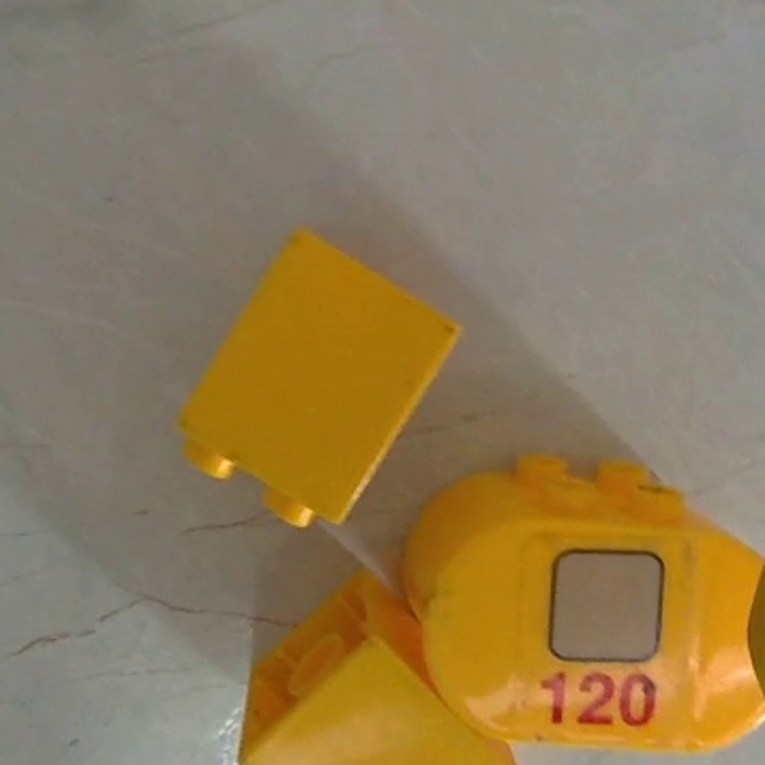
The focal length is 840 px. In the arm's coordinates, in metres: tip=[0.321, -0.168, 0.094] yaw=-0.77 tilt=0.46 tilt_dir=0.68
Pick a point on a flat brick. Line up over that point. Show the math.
Flat brick: pixel (318, 376)
Where the gripper would land: (330, 506)
Gap right in the picture ≈ -0.003 m
Gap up in the picture ≈ 0.021 m
Picture right, in the arm's axes = (cos(yaw), sin(yaw)) = (cos(-0.77), sin(-0.77)) = (0.718, -0.696)
Picture up, in the arm's axes = (-sin(yaw), cos(yaw)) = (0.696, 0.718)
Move = gap right × picture right + gap up × picture up = -0.003 × (0.718, -0.696) + 0.021 × (0.696, 0.718) = (0.012, 0.017) m
New position = tip + move = (0.321, -0.168) + (0.012, 0.017) = (0.333, -0.151) m
Length of the move = √(0.012² + 0.017²) = 0.021 m
Already lined up (within 0.02 m)? 0.021 ≥ 0.02, so no
